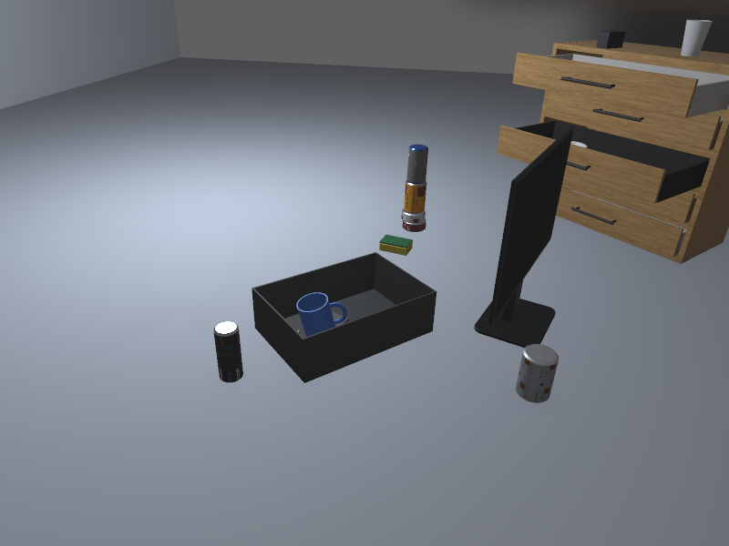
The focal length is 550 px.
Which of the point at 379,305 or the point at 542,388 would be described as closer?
the point at 542,388

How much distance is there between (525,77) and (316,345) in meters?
1.212

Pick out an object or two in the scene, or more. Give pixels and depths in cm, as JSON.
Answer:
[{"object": "can", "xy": [415, 197], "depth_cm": 191.2}]

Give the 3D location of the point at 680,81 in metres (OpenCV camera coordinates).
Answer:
(0.836, -0.508, 1.455)

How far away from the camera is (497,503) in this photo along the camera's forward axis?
96.5cm

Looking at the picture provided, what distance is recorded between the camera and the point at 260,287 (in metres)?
1.370

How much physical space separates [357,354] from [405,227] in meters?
0.788

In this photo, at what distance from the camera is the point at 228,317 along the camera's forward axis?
146.1 cm

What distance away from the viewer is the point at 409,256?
180.8cm

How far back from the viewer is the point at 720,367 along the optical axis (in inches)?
52.23

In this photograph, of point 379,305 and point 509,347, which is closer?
point 509,347

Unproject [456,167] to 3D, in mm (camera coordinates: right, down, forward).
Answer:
(447, -509, 2657)

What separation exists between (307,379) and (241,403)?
0.506 feet

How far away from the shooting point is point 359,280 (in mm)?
1559

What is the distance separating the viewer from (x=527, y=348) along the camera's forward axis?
1185 mm

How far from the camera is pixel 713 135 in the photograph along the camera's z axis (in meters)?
1.621

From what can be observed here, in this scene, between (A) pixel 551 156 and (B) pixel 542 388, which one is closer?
(B) pixel 542 388

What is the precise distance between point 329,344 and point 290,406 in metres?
0.159
